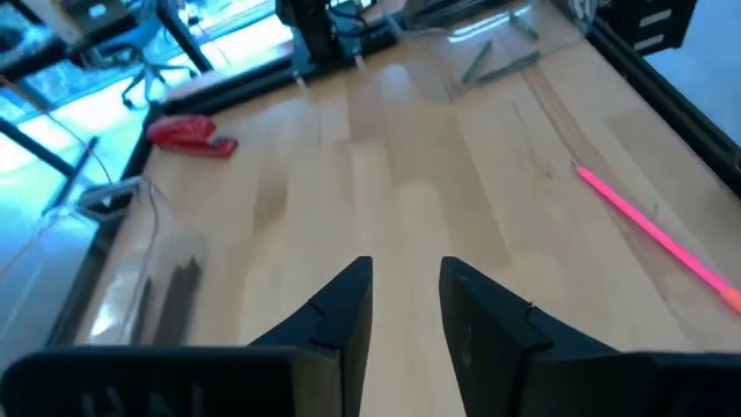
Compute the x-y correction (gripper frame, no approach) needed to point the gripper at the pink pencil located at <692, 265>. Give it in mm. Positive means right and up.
+237, -82

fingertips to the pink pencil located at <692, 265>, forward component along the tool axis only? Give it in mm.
161

